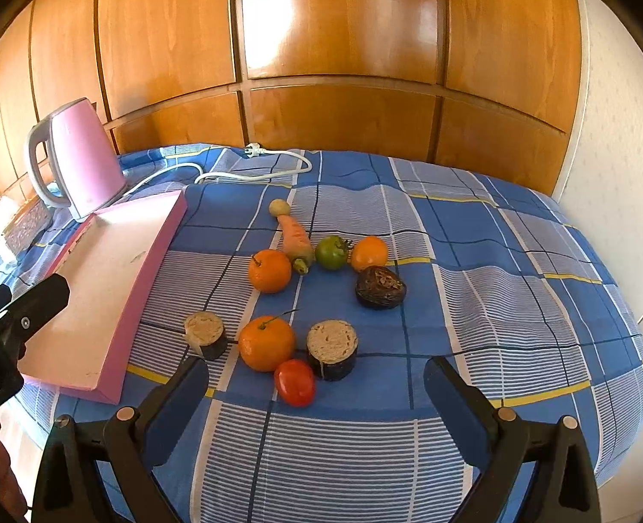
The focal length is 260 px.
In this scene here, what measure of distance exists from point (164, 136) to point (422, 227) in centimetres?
57.0

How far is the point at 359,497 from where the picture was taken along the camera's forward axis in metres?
0.105

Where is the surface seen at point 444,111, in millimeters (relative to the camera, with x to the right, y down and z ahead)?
(244, -301, 421)

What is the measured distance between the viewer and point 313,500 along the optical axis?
104 millimetres

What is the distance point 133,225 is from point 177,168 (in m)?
0.203

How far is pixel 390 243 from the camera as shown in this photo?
0.282 m

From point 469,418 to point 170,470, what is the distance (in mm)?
173

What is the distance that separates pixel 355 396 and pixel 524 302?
207mm

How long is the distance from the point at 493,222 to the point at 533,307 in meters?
0.148

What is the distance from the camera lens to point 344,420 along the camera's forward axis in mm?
144

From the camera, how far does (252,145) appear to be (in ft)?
1.607

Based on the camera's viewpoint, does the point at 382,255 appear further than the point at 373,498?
Yes

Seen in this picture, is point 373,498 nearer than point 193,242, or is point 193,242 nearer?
point 373,498

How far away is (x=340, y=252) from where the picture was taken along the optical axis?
239 millimetres

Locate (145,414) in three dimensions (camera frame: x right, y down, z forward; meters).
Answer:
(-0.053, 0.045, 0.056)

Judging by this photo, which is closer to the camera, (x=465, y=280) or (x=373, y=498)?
(x=373, y=498)

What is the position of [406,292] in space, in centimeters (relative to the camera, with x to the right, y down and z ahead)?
(7.2, 2.6, 21.5)

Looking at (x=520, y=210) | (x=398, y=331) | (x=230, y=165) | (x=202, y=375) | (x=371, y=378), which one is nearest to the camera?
(x=202, y=375)

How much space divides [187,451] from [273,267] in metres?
0.156

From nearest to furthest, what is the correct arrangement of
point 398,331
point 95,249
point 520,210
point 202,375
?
point 202,375 < point 398,331 < point 95,249 < point 520,210

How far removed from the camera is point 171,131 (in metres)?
0.475

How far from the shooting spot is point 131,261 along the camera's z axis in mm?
258

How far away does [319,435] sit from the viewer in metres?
0.137
